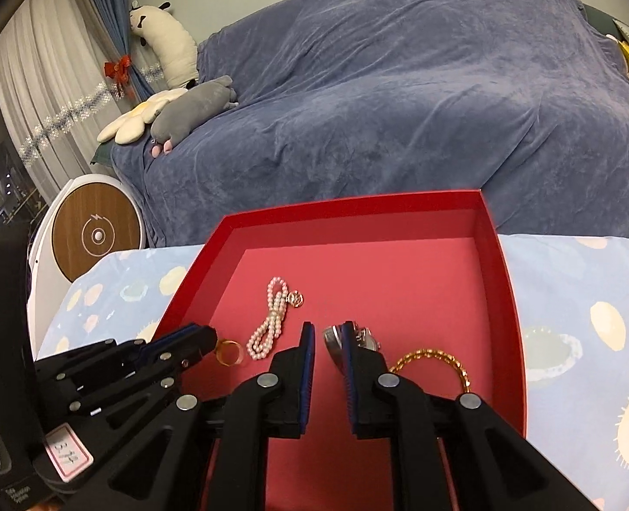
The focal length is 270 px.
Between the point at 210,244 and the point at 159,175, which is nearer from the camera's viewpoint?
the point at 210,244

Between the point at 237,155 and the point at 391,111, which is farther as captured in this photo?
the point at 237,155

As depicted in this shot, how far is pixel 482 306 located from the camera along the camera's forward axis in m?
0.156

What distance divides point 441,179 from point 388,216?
1.480ft

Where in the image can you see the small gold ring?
(229, 351)

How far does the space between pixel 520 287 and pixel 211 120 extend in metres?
1.145

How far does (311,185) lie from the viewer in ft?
2.341

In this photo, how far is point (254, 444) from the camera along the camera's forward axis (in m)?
0.051

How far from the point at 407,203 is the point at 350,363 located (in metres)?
0.146

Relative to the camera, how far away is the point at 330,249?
0.245 metres

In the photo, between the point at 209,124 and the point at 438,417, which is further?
the point at 209,124

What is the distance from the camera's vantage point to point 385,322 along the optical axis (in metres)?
0.179

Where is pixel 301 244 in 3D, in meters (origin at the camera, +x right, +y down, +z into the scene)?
(-0.012, -0.011, 0.259)

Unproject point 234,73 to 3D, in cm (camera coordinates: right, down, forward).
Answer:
(-41.1, -91.3, 107.2)

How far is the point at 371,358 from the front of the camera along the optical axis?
3.58 inches

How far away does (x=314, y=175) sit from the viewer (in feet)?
2.269

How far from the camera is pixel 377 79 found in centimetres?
66.8

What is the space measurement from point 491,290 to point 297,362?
5.36 inches
